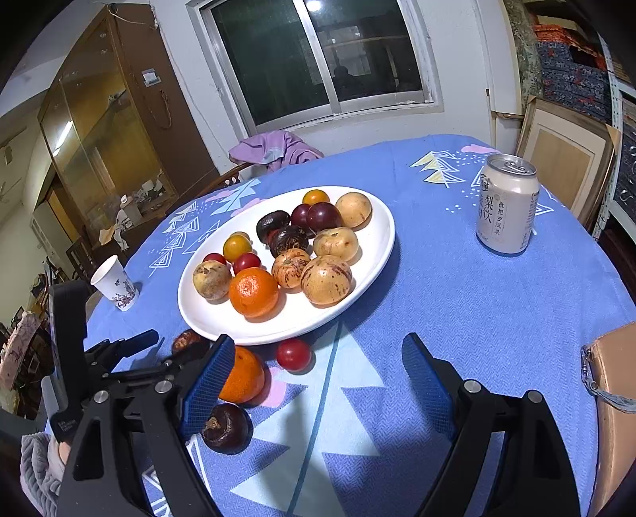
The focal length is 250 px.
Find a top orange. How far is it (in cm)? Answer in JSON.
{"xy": [314, 194], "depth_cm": 31.2}
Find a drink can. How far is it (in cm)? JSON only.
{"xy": [508, 183], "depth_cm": 15.5}
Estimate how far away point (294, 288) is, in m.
0.245
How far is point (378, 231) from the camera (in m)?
0.256
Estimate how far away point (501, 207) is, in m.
0.171
